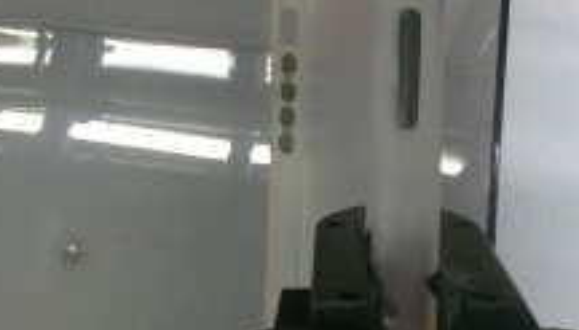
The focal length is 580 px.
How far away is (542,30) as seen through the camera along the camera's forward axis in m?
0.21

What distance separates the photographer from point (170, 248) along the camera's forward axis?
7.80 inches

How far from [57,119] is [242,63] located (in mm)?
68

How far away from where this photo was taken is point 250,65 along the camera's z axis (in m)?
0.21

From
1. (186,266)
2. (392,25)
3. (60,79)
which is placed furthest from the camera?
(60,79)

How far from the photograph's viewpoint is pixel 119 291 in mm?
195

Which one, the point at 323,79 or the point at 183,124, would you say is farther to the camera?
the point at 183,124

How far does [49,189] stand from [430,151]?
6.33 inches

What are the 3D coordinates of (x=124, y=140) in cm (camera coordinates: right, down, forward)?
(-5.7, -0.8, 21.0)

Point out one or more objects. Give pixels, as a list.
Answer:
- slim white-edged phone (363,108)

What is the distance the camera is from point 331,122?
0.566 ft

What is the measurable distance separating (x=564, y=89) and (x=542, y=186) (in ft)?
0.12

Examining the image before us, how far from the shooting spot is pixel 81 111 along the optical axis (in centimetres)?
21.4

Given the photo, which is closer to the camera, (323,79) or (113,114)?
(323,79)

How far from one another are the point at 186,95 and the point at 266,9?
0.142 ft

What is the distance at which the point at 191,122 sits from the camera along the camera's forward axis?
0.21 meters

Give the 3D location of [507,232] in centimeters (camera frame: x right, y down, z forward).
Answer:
(7.4, 2.3, 19.1)

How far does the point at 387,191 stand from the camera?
84mm
